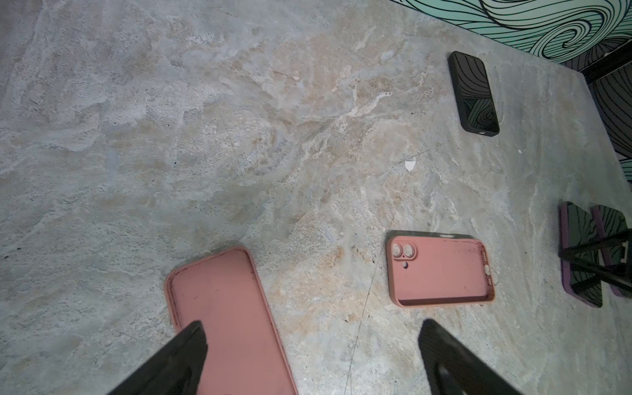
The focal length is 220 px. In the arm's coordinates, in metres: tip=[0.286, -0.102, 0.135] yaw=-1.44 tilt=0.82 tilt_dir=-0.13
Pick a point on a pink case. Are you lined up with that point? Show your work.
Pink case: at (444, 275)
Going straight down, the gripper lands at: (272, 304)
Offset right in the picture ~ 0.212 m
Offset up in the picture ~ 0.027 m
Picture right, in the arm's axes = (cos(yaw), sin(yaw)) = (cos(-1.44), sin(-1.44)) = (0.130, -0.991)
Picture up, in the arm's axes = (-sin(yaw), cos(yaw)) = (0.991, 0.130)
Move = offset right * picture right + offset up * picture up = 0.212 * (0.130, -0.991) + 0.027 * (0.991, 0.130) = (0.054, -0.207) m
Target = tip + move = (0.286, -0.102) + (0.054, -0.207) = (0.340, -0.309) m
Length of the move = sqrt(0.054**2 + (-0.207)**2) = 0.214 m
Lined up (within 0.02 m)? 0.214 >= 0.02, so no
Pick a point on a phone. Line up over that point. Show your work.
Phone: at (475, 102)
Going straight down, the gripper lands at: (272, 304)
Offset right in the picture ~ 0.325 m
Offset up in the picture ~ 0.288 m
Picture right, in the arm's axes = (cos(yaw), sin(yaw)) = (cos(-1.44), sin(-1.44)) = (0.130, -0.991)
Picture up, in the arm's axes = (-sin(yaw), cos(yaw)) = (0.991, 0.130)
Move = offset right * picture right + offset up * picture up = 0.325 * (0.130, -0.991) + 0.288 * (0.991, 0.130) = (0.328, -0.285) m
Target = tip + move = (0.286, -0.102) + (0.328, -0.285) = (0.614, -0.387) m
Length of the move = sqrt(0.328**2 + (-0.285)**2) = 0.435 m
Lined up already (within 0.02 m)? 0.435 >= 0.02, so no
